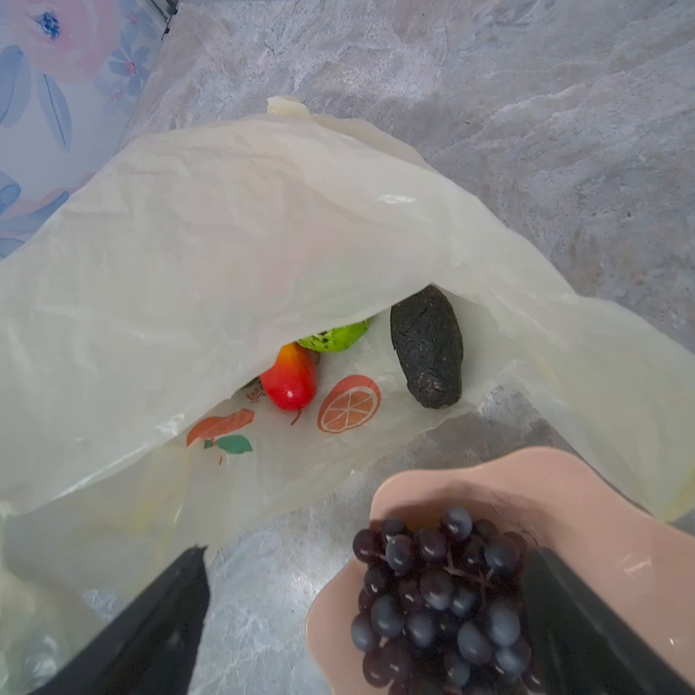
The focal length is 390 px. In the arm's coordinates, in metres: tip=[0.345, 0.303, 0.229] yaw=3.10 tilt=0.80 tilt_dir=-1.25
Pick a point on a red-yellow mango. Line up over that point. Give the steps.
Red-yellow mango: pixel (289, 377)
Going straight down, the gripper lands at: (458, 509)
Error right in the picture ≈ -0.135 m
Error up in the picture ≈ 0.086 m
Picture right, in the arm's axes = (cos(yaw), sin(yaw)) = (cos(3.10), sin(3.10)) = (-0.999, 0.042)
Picture up, in the arm's axes = (-sin(yaw), cos(yaw)) = (-0.042, -0.999)
Move = error right × picture right + error up × picture up = -0.135 × (-0.999, 0.042) + 0.086 × (-0.042, -0.999) = (0.131, -0.092) m
Target = tip + move = (0.345, 0.303) + (0.131, -0.092) = (0.476, 0.211) m
Distance to move = √(0.131² + (-0.092)²) = 0.160 m
Lined up before the move (within 0.02 m)? 0.160 ≥ 0.02, so no
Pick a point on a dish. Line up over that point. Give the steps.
Dish: pixel (683, 573)
Going straight down, the gripper lands at: (458, 509)
Error right in the picture ≈ 0.114 m
Error up in the picture ≈ -0.027 m
Picture right, in the arm's axes = (cos(yaw), sin(yaw)) = (cos(3.10), sin(3.10)) = (-0.999, 0.042)
Picture up, in the arm's axes = (-sin(yaw), cos(yaw)) = (-0.042, -0.999)
Move = error right × picture right + error up × picture up = 0.114 × (-0.999, 0.042) + (-0.027) × (-0.042, -0.999) = (-0.113, 0.032) m
Target = tip + move = (0.345, 0.303) + (-0.113, 0.032) = (0.232, 0.335) m
Distance to move = √((-0.113)² + 0.032²) = 0.117 m
Lined up before the move (within 0.02 m)? 0.117 ≥ 0.02, so no
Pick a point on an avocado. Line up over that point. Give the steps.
Avocado: pixel (428, 346)
Going straight down, the gripper lands at: (458, 509)
Error right in the picture ≈ -0.019 m
Error up in the picture ≈ 0.098 m
Picture right, in the arm's axes = (cos(yaw), sin(yaw)) = (cos(3.10), sin(3.10)) = (-0.999, 0.042)
Picture up, in the arm's axes = (-sin(yaw), cos(yaw)) = (-0.042, -0.999)
Move = error right × picture right + error up × picture up = -0.019 × (-0.999, 0.042) + 0.098 × (-0.042, -0.999) = (0.015, -0.099) m
Target = tip + move = (0.345, 0.303) + (0.015, -0.099) = (0.360, 0.204) m
Distance to move = √(0.015² + (-0.099)²) = 0.100 m
Lined up before the move (within 0.02 m)? 0.100 ≥ 0.02, so no
